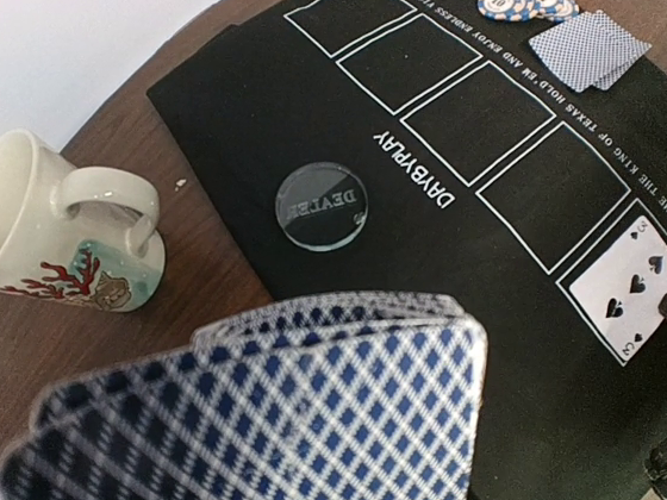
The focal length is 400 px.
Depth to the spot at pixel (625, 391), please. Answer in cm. 18.8
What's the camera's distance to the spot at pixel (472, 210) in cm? 24.6
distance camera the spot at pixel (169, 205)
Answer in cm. 30.0
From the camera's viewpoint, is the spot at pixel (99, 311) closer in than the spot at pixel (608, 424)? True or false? False
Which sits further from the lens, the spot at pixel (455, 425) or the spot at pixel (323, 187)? spot at pixel (323, 187)
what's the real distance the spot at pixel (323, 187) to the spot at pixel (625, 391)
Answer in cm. 23.5
